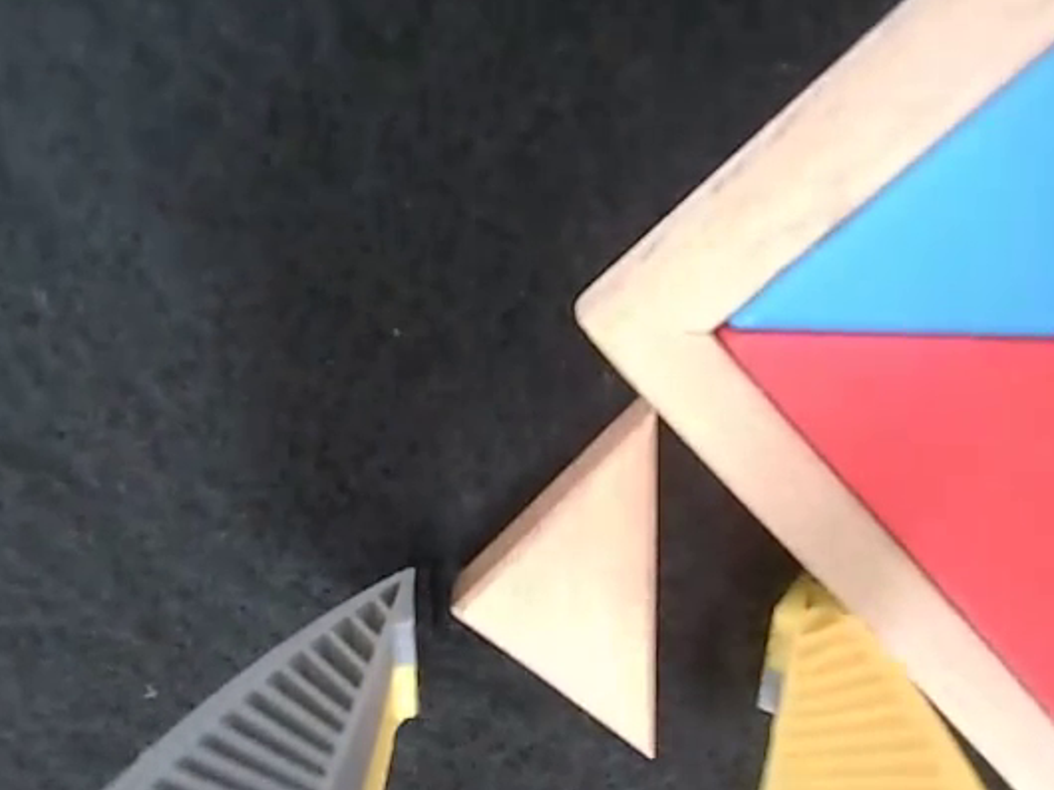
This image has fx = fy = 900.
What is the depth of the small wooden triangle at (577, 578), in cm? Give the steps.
Real size ≈ 2.4 cm
Edges: (458, 578), (655, 578)
Size in pixels = 655 - 458 = 197 px
Depth = focal length * real size / size in pixels = 900 * 2.4 / 197 = 11.0 cm
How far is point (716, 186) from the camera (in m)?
0.089
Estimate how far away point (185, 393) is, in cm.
10.3
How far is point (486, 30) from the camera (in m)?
0.087
